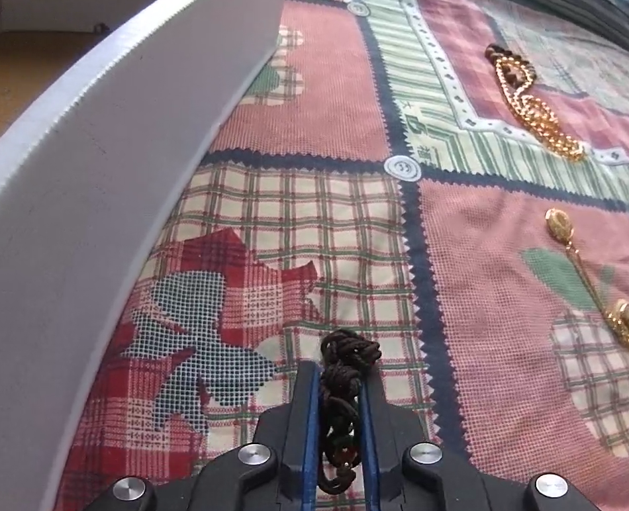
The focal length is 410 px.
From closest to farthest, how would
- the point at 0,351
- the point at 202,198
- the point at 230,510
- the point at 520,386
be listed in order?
the point at 230,510 < the point at 0,351 < the point at 520,386 < the point at 202,198

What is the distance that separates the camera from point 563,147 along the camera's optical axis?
0.958 ft

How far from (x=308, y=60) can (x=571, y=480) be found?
1.056ft

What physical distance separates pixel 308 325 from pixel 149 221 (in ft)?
0.28

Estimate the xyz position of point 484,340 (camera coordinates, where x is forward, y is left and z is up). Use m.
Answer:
(0.183, -0.082, -0.041)

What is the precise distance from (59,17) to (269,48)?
21.1 centimetres

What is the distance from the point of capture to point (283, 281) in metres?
0.18

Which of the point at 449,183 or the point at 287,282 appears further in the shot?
the point at 449,183

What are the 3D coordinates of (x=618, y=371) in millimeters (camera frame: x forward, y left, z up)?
(180, -173, -65)

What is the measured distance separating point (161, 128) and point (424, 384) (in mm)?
153

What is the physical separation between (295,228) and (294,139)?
0.220 ft

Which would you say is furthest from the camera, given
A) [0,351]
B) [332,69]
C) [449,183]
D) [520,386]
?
[332,69]

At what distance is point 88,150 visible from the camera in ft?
0.34

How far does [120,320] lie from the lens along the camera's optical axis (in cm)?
15.9

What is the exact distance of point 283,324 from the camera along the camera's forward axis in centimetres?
17.0

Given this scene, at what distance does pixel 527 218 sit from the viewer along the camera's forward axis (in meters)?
0.23

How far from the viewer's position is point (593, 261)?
8.87 inches

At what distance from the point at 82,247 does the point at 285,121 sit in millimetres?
162

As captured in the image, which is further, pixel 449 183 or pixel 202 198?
pixel 449 183

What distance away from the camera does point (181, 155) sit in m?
0.18

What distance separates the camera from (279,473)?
74 mm

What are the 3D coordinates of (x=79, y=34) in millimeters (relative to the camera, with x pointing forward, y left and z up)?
(281, 210, 197)

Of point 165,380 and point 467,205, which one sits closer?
point 165,380
